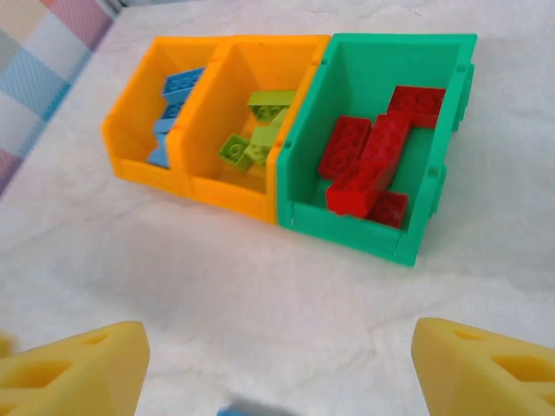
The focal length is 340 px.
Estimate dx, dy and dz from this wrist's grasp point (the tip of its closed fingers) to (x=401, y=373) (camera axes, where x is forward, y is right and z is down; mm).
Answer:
(164, 96, 90)

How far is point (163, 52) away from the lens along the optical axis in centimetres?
43.0

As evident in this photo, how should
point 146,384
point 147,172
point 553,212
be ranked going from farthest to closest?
point 147,172
point 146,384
point 553,212

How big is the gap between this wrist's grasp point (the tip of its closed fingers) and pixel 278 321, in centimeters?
22.5

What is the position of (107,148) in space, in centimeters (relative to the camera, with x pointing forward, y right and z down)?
(40.8, -19.9, -7.3)

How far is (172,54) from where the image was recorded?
0.43 m

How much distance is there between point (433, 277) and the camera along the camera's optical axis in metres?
0.28

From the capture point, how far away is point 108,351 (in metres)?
0.07

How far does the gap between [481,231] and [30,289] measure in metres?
0.53

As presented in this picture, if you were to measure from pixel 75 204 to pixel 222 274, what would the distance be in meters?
0.28

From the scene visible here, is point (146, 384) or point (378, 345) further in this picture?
point (146, 384)

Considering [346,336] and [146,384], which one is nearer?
[346,336]

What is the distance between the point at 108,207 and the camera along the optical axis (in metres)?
0.45

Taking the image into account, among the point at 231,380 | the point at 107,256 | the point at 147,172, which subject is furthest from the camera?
the point at 107,256

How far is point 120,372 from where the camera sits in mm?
78

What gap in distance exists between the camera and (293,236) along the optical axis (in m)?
0.34

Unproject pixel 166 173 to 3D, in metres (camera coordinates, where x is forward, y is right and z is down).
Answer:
(0.371, -0.116, -0.039)

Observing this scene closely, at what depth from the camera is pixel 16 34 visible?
0.58m

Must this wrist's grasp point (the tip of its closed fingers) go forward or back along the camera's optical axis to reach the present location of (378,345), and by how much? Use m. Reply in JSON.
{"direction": "forward", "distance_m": 0.177}

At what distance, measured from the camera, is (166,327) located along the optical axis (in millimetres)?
349

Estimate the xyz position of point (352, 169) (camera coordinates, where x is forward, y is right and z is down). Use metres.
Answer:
(0.297, 0.069, -0.035)

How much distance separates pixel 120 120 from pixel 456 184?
0.37 meters

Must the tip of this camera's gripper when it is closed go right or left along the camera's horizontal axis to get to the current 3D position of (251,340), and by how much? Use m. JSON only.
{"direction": "left", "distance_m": 0.022}

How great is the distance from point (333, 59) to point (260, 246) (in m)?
0.19

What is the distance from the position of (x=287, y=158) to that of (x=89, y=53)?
64.1cm

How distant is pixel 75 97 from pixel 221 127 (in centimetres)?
38.4
